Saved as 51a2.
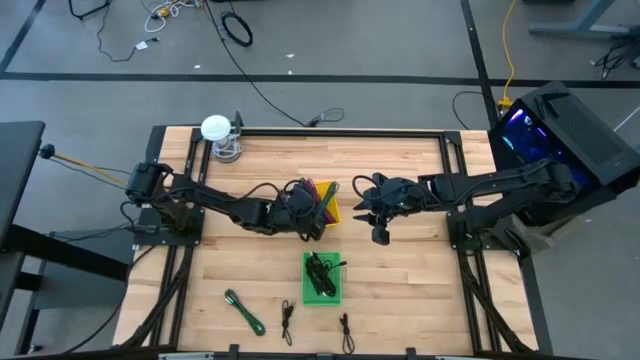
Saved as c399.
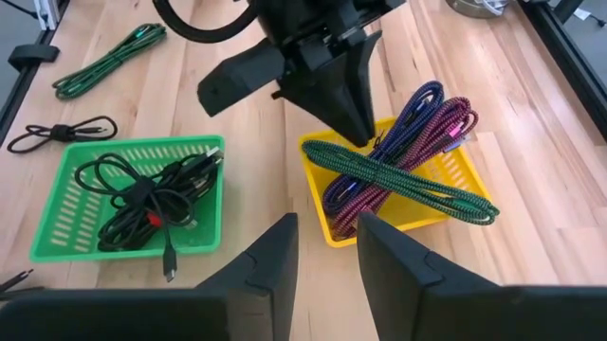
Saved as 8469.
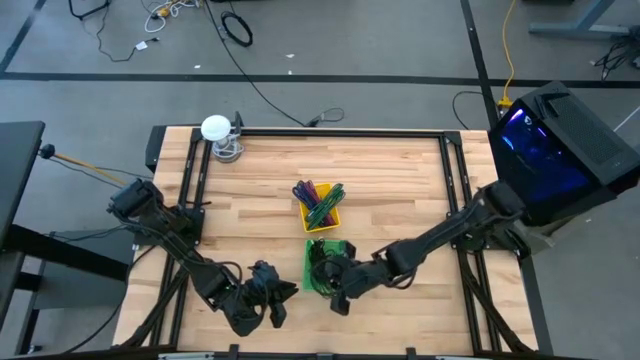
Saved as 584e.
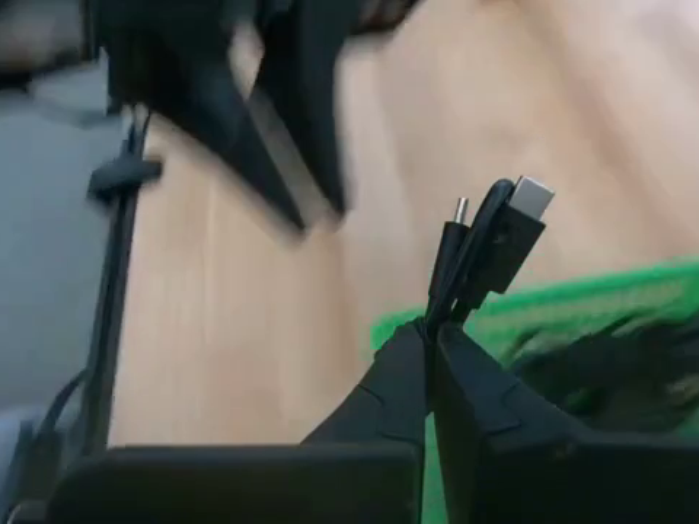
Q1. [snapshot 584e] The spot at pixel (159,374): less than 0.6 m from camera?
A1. yes

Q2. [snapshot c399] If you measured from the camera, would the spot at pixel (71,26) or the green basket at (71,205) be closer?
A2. the green basket at (71,205)

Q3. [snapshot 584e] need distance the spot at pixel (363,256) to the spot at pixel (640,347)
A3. 0.153 m

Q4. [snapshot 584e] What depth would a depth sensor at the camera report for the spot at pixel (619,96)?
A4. 0.286 m

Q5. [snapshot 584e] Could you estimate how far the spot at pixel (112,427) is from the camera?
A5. 0.267 m

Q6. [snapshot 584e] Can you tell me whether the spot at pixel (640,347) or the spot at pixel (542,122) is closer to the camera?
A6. the spot at pixel (640,347)

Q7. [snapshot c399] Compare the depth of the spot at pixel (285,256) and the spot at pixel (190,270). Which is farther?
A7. the spot at pixel (190,270)

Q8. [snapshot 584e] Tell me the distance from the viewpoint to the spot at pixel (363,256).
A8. 0.277 m

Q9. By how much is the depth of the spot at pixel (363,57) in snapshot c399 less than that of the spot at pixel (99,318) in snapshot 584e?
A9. 0.090 m

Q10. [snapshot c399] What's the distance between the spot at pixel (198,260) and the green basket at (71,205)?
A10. 0.128 m

